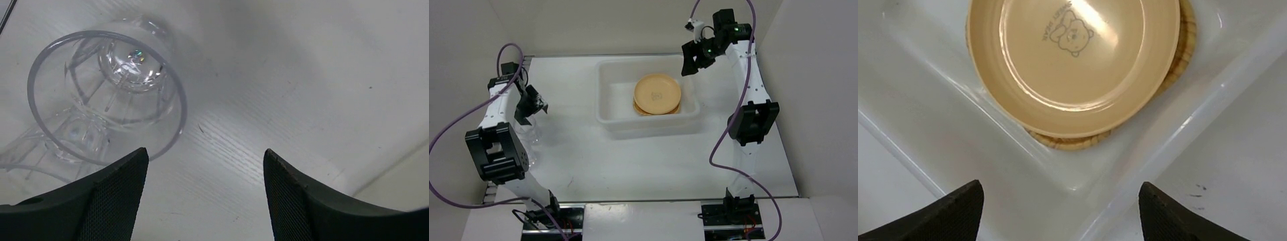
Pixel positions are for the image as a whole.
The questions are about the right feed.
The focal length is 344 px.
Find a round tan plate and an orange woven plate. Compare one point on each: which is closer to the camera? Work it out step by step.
Round tan plate: pixel (1075, 25), depth ≈ 32.8 cm
Orange woven plate: pixel (1186, 29), depth ≈ 29.6 cm
Depths: 29.6 < 32.8
Answer: orange woven plate
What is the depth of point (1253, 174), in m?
0.340
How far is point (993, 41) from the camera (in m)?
0.346
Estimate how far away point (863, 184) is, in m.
0.465
